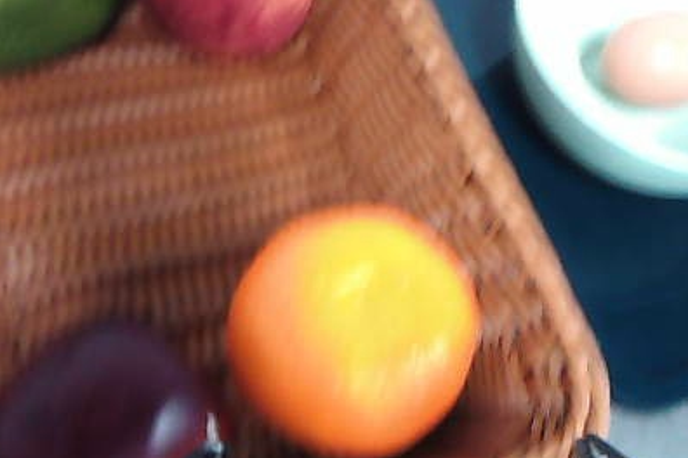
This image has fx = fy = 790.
> Work out which of the dark red fruit near (106, 412) and the basket is closer to the camera.
Between the dark red fruit near (106, 412) and the basket, the one closer to the camera is the dark red fruit.
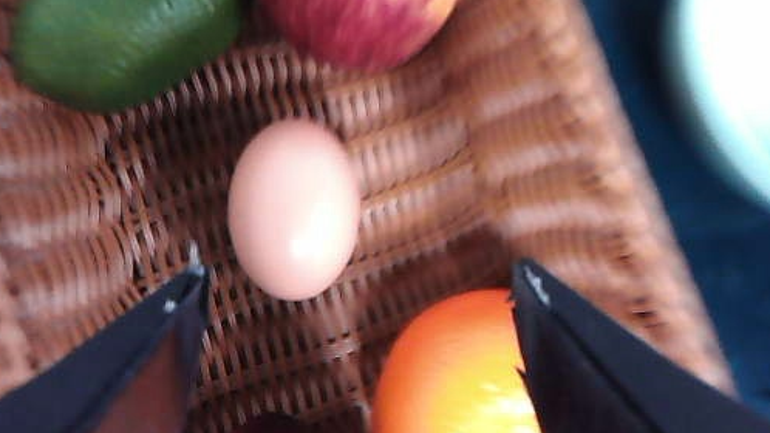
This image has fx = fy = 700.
> Work out which of the egg and the wicker basket is closer to the camera.
Between the egg and the wicker basket, the one closer to the camera is the egg.
